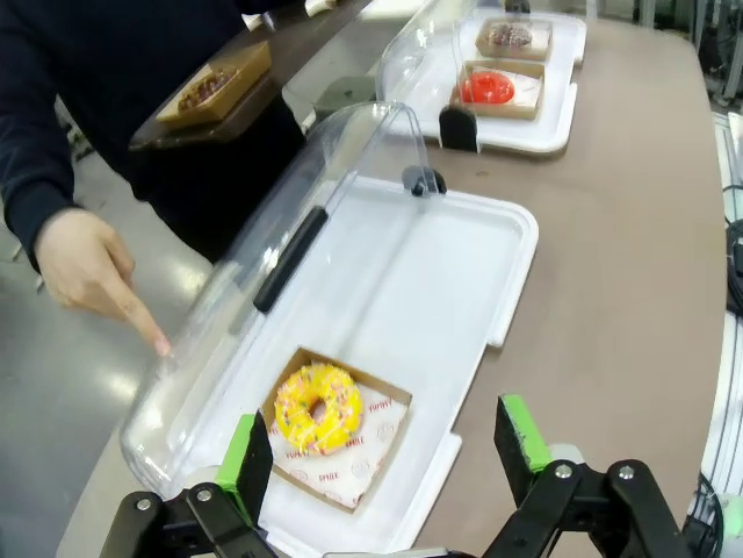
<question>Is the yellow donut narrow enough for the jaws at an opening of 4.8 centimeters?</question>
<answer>no</answer>
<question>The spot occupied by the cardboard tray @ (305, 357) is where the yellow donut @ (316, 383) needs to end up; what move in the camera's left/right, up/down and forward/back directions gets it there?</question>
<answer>left by 1.6 centimeters / up by 2.1 centimeters / forward by 3.4 centimeters</answer>
